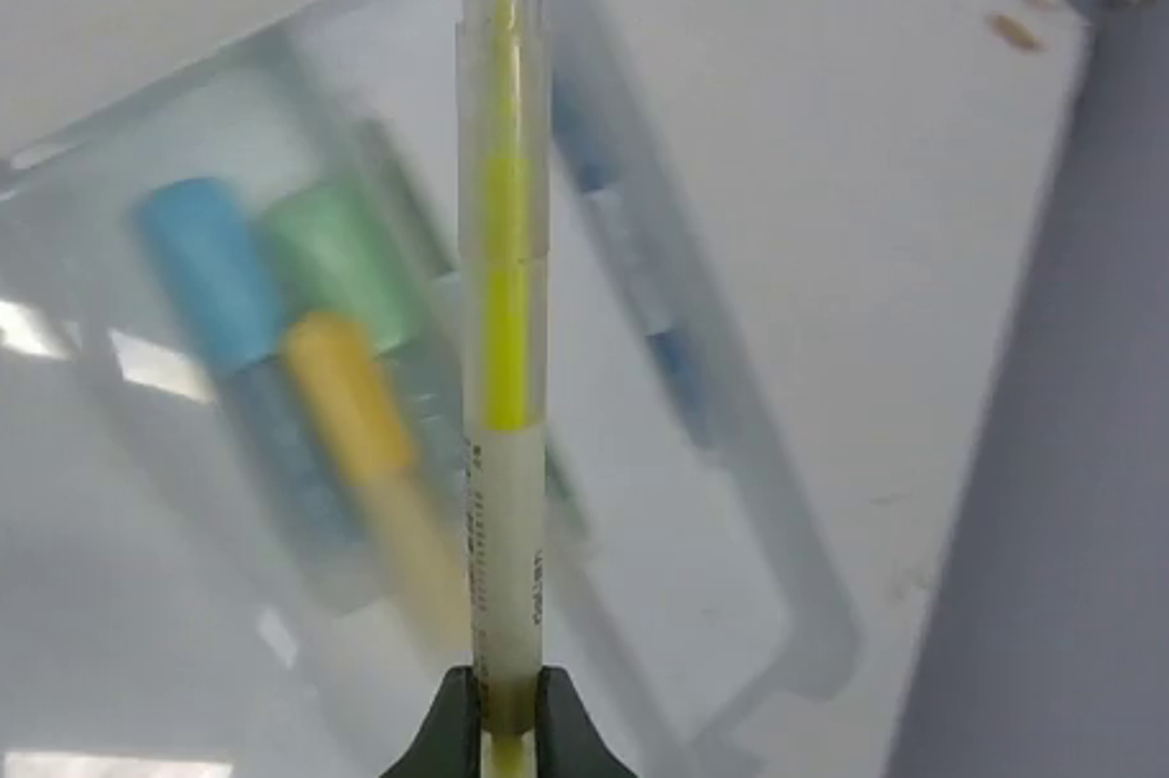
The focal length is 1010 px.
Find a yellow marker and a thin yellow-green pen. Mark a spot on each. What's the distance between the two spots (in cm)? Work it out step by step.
Yellow marker: pixel (344, 392), depth ≈ 25.5 cm
Thin yellow-green pen: pixel (505, 52), depth ≈ 10.0 cm
Offset across the image ≈ 4.5 cm
Depth offset = 25.5 - 10.0 = 15.5 cm
Distance = √(offset across the image² + depth offset²) = √(4.5² + 15.5²) = 16.1 cm
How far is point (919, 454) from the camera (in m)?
0.40
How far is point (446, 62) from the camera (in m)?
0.28
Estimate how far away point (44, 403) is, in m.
0.24
